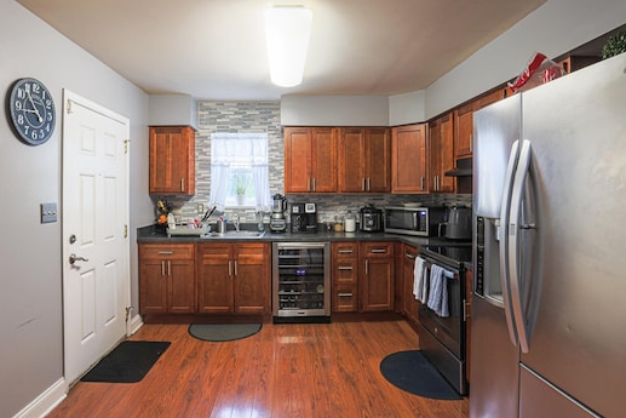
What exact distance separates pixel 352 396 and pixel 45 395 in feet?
6.53

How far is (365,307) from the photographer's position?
3.61 meters

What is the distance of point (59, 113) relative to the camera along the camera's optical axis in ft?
7.26

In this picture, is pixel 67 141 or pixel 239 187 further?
pixel 239 187

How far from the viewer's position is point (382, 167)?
154 inches

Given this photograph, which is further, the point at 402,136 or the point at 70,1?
the point at 402,136

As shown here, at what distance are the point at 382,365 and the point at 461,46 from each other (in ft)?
8.53

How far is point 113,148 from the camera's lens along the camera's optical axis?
290 centimetres

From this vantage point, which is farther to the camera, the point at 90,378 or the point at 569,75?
the point at 90,378

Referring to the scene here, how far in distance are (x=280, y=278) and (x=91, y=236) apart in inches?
70.7

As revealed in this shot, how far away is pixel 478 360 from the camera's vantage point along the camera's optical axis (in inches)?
65.1

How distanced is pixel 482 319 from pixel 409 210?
2139 mm

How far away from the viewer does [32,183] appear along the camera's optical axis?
197cm

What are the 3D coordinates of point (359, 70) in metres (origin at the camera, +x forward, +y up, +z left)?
(3.04, 1.30, -0.43)

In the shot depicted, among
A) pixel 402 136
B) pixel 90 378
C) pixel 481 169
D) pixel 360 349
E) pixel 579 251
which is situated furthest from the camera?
pixel 402 136

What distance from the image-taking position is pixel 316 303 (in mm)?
3603

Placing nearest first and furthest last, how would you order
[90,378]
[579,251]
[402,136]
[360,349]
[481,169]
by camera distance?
[579,251], [481,169], [90,378], [360,349], [402,136]

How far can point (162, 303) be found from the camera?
3483 millimetres

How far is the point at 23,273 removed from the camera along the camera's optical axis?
1917 millimetres

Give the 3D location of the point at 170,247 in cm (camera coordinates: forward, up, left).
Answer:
(347, -40, 152)

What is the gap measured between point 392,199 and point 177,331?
2.90 meters

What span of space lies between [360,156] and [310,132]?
657mm

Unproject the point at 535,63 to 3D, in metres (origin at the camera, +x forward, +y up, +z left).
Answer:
(1.47, 0.66, -1.00)
